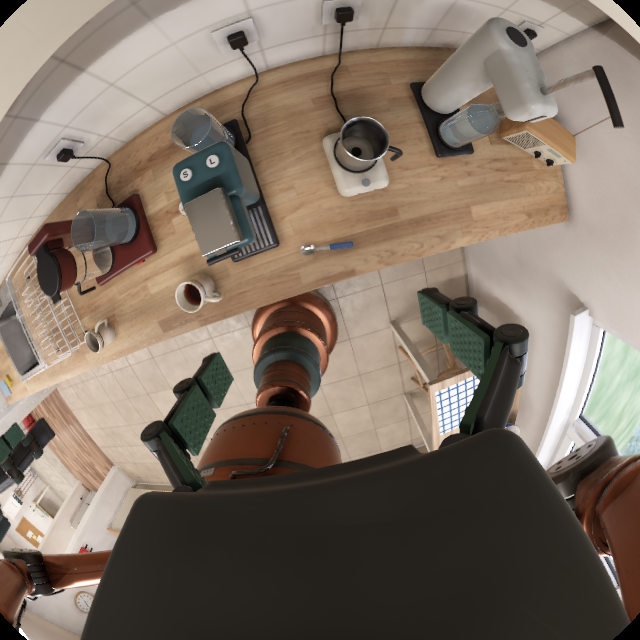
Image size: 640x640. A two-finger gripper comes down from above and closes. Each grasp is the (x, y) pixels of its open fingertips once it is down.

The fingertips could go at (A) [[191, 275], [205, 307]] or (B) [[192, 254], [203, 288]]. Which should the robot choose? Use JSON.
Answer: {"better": "A", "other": "finger_hits_object"}

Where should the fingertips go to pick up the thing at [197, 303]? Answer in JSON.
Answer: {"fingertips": [[191, 275], [205, 308]]}

